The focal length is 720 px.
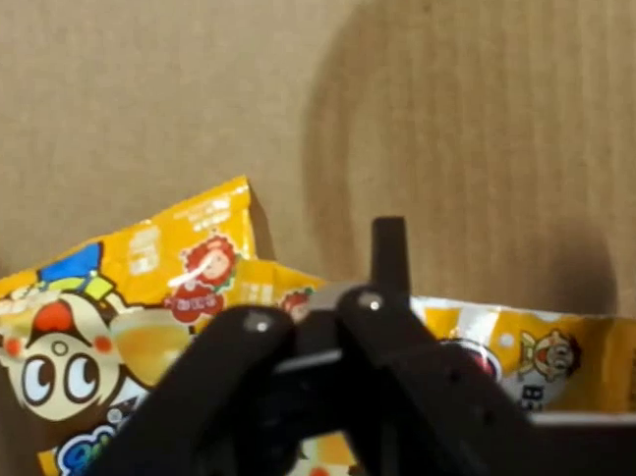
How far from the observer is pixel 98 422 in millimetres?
211

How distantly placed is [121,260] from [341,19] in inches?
3.66

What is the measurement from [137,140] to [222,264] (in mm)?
56

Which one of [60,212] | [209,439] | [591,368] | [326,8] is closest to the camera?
[209,439]

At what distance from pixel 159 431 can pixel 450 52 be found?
0.441 feet

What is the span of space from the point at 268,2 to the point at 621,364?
14.0 cm

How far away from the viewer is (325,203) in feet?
0.687

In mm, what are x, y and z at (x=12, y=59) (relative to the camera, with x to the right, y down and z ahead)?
(-100, -59, 247)

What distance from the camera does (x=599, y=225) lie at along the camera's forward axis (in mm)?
181

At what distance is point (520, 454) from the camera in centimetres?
7.9

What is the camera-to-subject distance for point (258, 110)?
0.216m

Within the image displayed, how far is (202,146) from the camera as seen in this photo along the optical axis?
8.79 inches

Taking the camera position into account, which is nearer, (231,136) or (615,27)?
(615,27)

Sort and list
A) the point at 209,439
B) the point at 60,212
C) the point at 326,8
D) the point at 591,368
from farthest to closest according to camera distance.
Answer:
the point at 60,212
the point at 326,8
the point at 591,368
the point at 209,439

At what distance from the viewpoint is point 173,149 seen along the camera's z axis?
22.7cm

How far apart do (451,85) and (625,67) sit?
46 millimetres

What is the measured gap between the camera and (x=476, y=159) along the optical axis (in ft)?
0.629

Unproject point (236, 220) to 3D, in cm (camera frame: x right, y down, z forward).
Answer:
(-2.2, -0.5, 20.5)

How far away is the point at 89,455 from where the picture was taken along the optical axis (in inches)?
8.37

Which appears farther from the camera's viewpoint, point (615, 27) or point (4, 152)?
point (4, 152)

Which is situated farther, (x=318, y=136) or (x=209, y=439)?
(x=318, y=136)

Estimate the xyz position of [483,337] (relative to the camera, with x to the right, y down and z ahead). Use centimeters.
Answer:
(4.2, 2.5, 18.3)

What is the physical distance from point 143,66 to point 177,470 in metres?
0.166
